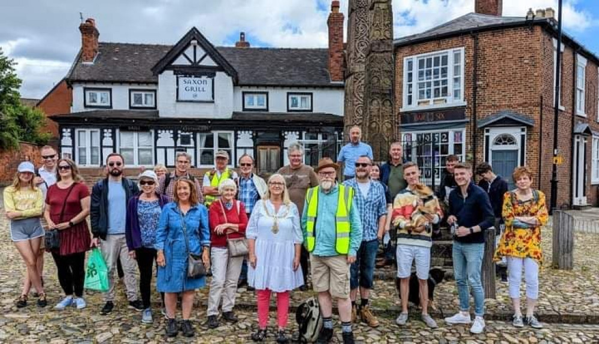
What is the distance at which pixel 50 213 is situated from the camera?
4941mm

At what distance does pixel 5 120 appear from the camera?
2452 cm

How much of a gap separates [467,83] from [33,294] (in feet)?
50.2

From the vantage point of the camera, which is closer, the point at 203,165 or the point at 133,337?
the point at 133,337

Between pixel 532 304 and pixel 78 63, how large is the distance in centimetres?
2469

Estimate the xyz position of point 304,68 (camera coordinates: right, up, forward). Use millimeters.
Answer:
(309, 6299, 24984)

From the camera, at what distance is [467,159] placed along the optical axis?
15.7 metres

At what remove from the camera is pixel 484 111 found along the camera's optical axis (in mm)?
15555

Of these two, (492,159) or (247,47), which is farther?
(247,47)

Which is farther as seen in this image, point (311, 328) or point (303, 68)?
point (303, 68)

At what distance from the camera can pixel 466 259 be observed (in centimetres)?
455

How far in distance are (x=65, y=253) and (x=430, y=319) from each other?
4.35m

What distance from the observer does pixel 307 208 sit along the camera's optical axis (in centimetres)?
418

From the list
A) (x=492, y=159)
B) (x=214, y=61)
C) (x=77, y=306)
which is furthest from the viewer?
(x=214, y=61)

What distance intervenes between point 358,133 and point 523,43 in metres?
12.1

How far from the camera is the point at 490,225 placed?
4.44 metres

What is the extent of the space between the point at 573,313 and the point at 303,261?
10.9 ft

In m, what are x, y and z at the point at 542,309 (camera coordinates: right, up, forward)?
(2.98, -1.69, 5.06)

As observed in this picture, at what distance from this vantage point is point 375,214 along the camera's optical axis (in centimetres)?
454

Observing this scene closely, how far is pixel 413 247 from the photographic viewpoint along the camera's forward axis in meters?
4.56

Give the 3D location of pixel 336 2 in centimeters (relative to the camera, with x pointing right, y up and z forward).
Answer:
(213, 963, 2345)

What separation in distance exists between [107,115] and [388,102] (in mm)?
18607

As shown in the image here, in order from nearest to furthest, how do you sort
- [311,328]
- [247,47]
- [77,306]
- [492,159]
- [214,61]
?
[311,328] → [77,306] → [492,159] → [214,61] → [247,47]
